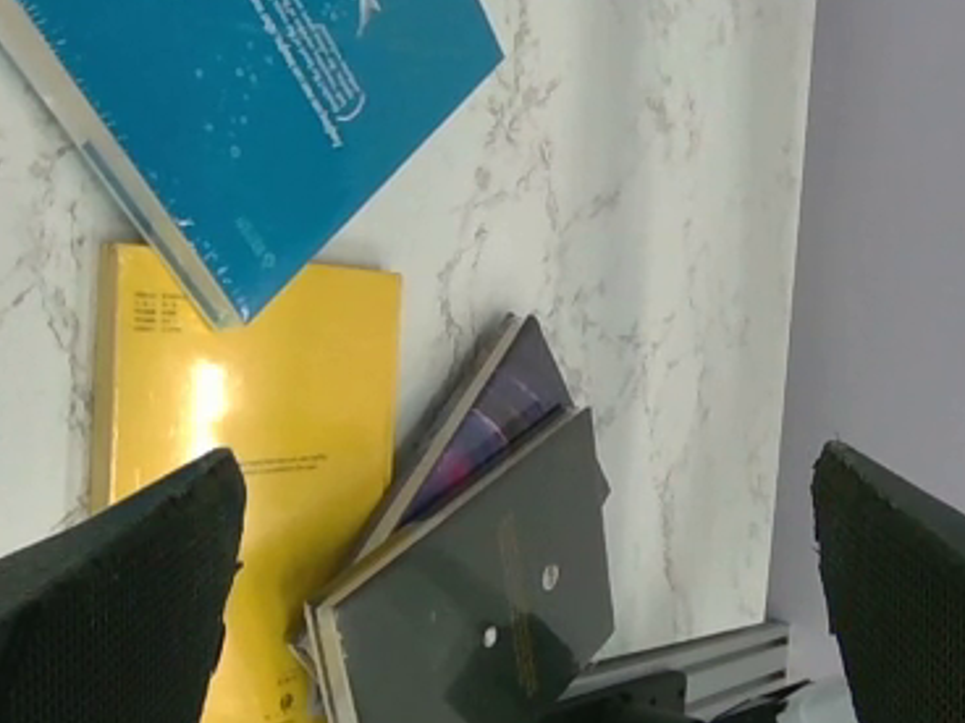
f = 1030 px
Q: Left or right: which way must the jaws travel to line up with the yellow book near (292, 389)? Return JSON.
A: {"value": "left"}
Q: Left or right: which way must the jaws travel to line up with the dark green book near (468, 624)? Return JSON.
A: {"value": "left"}
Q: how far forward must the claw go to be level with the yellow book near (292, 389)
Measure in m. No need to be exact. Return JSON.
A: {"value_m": 0.19}
